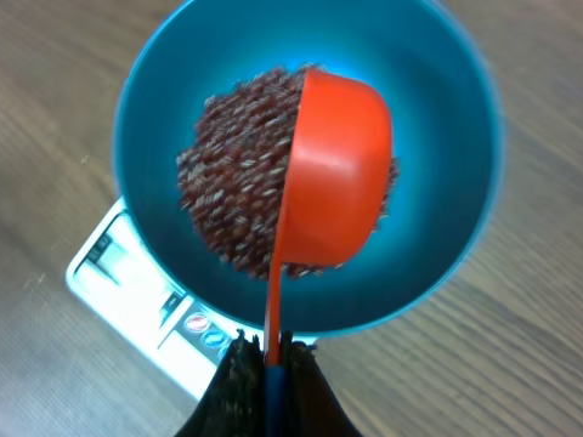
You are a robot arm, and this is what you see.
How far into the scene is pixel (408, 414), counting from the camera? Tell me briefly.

25.9 centimetres, roughly.

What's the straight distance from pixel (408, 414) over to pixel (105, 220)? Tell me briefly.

I'd say 23.4 centimetres.

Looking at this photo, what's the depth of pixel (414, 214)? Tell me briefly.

The camera is 21.5 centimetres from pixel (414, 214).

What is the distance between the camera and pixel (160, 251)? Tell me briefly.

That's 17.3 centimetres.

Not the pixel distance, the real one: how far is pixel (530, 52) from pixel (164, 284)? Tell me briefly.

roughly 29.7 centimetres

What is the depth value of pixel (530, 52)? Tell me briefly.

It's about 27.9 centimetres away.

